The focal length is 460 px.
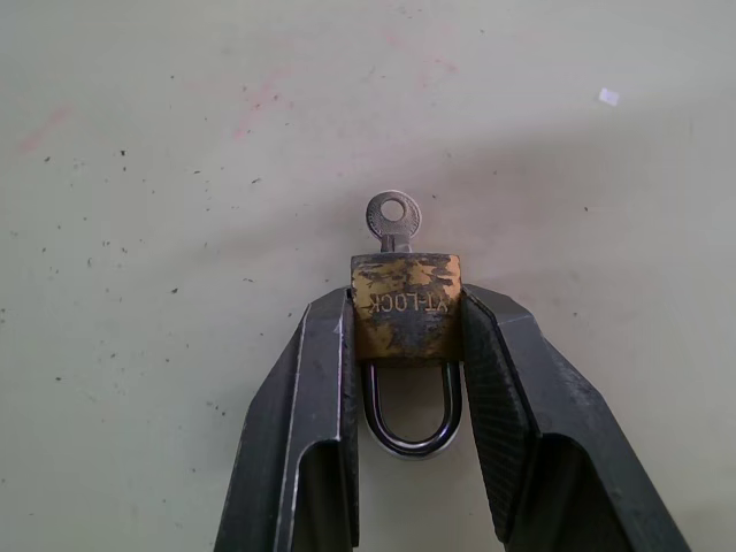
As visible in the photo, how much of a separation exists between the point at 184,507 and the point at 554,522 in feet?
0.247

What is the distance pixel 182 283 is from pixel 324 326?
5.2 cm

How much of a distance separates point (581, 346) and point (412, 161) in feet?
0.200

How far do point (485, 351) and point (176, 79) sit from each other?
112 mm

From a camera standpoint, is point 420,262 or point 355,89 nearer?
point 420,262

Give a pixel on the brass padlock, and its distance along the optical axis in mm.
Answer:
(405, 304), 92 mm

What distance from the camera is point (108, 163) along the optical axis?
0.121 metres

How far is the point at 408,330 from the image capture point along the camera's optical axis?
91 millimetres

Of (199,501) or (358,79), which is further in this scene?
(358,79)

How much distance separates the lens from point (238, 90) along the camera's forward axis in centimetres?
12.6

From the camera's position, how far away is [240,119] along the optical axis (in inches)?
4.87

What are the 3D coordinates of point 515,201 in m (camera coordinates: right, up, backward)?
(0.038, 0.018, -0.114)

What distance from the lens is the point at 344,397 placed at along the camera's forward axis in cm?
6.6

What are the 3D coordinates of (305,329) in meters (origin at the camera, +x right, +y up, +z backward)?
(-0.010, -0.009, -0.076)

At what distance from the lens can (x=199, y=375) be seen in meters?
0.105

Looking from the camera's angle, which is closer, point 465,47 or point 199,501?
point 199,501

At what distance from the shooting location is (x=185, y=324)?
108mm

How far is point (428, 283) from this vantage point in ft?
0.305
